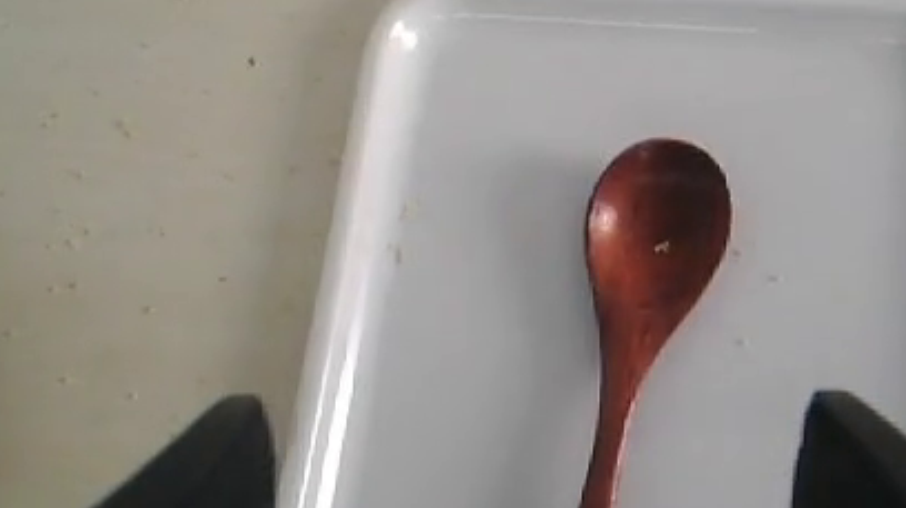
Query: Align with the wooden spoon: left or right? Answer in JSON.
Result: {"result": "right"}
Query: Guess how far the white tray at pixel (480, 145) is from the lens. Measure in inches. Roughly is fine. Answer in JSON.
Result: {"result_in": 13}
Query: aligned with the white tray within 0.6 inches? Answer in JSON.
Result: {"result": false}
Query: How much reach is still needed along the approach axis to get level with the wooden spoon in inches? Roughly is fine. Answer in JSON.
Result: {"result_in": 7}
